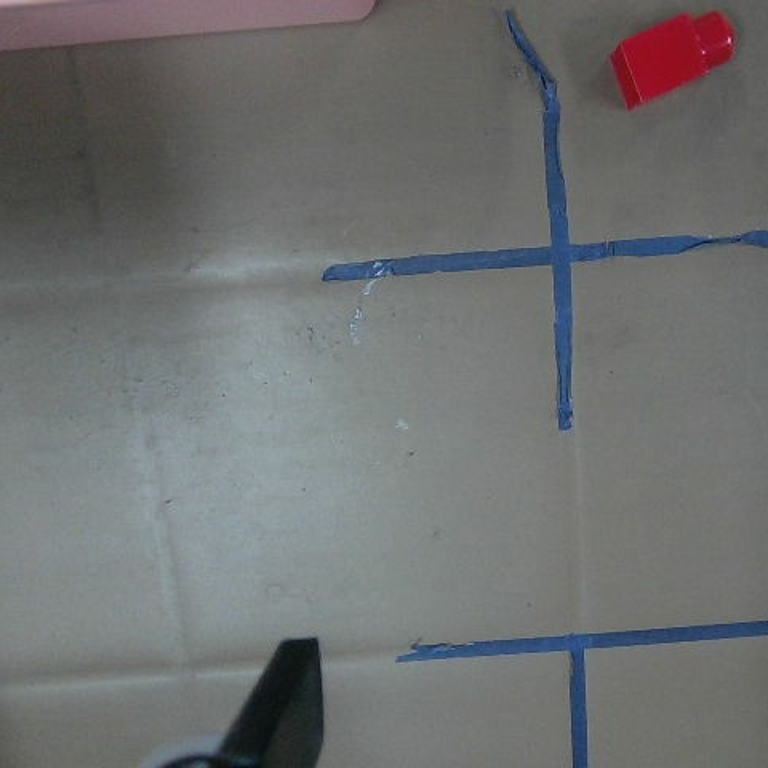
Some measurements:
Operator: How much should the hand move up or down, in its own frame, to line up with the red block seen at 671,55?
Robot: It's 19.6cm up.
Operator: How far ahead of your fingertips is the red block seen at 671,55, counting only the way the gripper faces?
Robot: That'd be 23.0cm.
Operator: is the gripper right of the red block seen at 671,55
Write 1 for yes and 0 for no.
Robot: 0
